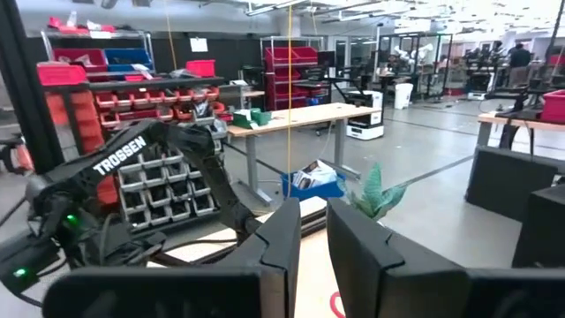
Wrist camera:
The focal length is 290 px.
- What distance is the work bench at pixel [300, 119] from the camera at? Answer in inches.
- Roughly 113.2 inches.
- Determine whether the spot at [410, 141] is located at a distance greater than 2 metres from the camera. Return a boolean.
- true
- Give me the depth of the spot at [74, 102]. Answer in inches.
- 81.3 inches.
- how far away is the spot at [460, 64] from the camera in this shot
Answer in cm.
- 564.1 centimetres or so.
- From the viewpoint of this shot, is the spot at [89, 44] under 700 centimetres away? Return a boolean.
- true
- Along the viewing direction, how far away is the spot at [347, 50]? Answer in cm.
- Approximately 533.6 centimetres.
